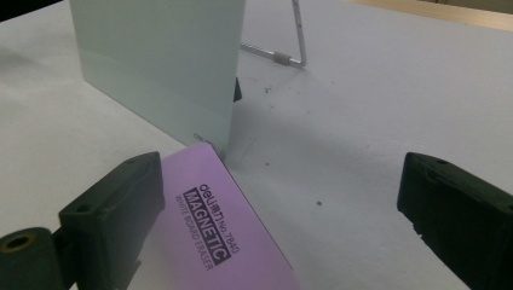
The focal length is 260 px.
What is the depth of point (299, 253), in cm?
15.3
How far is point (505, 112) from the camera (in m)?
0.214
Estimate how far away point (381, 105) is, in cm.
23.0
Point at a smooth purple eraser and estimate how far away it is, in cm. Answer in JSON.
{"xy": [225, 255], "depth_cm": 12.8}
